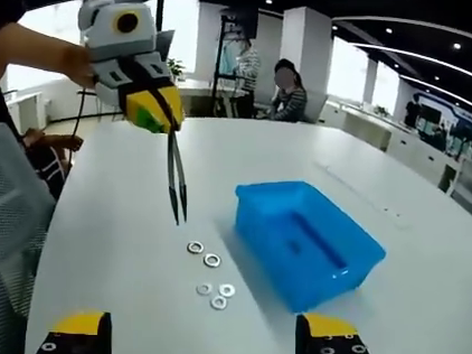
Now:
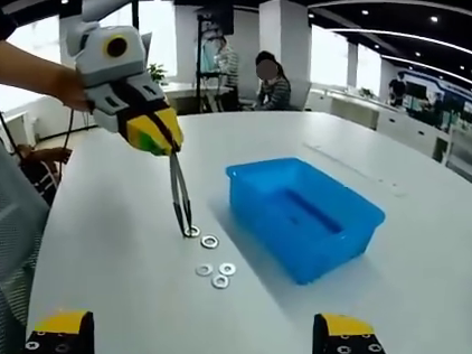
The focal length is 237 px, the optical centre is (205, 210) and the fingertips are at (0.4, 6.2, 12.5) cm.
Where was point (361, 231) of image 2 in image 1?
[361, 266]
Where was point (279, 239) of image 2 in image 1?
[280, 266]
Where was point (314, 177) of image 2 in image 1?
[321, 203]
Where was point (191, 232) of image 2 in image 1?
[195, 248]
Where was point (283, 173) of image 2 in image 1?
[291, 195]
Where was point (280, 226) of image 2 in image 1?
[282, 253]
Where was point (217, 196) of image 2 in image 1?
[224, 214]
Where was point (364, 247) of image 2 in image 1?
[361, 280]
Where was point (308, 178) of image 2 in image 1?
[314, 203]
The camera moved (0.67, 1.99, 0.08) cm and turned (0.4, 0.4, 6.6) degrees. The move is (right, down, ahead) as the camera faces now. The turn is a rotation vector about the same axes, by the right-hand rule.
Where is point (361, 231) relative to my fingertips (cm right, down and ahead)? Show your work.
In image 1: (361, 266)
Lens distortion: too large to triangulate
Depth by eye ≈ 18.1 cm
Right of the camera ≈ 14.2 cm
Down from the camera ≈ 1.9 cm
From the fingertips = (right, down, depth) - fingertips = (14.2, 1.9, 18.1) - (0.4, 6.2, 12.5) = (13.8, -4.3, 5.6) cm
Would closing now pinch that exact spot? no
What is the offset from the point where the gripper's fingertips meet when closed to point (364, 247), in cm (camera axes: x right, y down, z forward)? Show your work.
In image 1: (361, 280)
Lens distortion: too large to triangulate
Depth by eye ≈ 21.3 cm
Right of the camera ≈ 17.2 cm
Down from the camera ≈ 4.0 cm
From the fingertips = (right, down, depth) - fingertips = (17.2, 4.0, 21.3) - (0.4, 6.2, 12.5) = (16.8, -2.2, 8.8) cm
Would closing now pinch that exact spot? no
